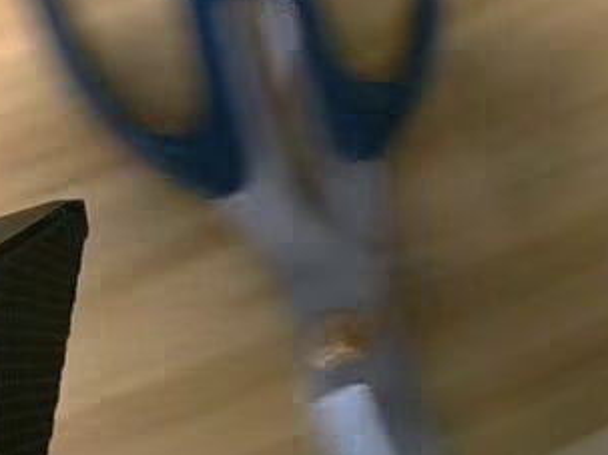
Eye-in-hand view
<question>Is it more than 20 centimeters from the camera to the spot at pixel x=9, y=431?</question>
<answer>no</answer>
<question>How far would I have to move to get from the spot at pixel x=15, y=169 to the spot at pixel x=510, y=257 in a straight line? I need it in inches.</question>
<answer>Looks like 3.6 inches.</answer>
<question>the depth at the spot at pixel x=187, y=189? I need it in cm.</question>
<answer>Maybe 14.3 centimeters.</answer>
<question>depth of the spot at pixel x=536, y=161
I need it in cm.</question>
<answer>The camera is 14.9 centimeters from the spot at pixel x=536, y=161.</answer>
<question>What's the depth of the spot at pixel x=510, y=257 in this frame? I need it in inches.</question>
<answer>Estimated at 5.6 inches.</answer>
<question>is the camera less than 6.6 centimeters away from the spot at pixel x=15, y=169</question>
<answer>no</answer>
